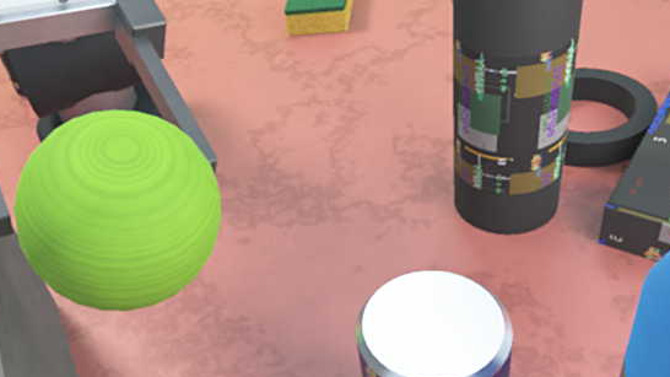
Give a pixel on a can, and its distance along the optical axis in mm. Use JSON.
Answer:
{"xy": [435, 375], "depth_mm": 331}

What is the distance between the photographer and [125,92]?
2.152 ft

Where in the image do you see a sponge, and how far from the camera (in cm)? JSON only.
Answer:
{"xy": [320, 0], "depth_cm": 79.0}

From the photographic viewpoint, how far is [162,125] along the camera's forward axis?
27.5 cm

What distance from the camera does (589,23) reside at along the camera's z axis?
0.746 meters

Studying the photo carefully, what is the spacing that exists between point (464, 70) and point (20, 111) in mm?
514

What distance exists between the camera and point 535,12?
0.426m

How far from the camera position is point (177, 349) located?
49.4cm

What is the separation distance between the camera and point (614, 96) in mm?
634

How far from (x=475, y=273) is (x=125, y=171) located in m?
0.325

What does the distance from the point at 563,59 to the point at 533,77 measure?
2.1 cm

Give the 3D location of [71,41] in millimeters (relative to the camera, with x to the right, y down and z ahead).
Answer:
(-222, -125, 590)

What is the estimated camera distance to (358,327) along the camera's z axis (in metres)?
0.359

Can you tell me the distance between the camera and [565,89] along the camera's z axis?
473mm

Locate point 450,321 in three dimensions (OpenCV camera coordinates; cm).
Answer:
(5.5, 6.4, 35.3)
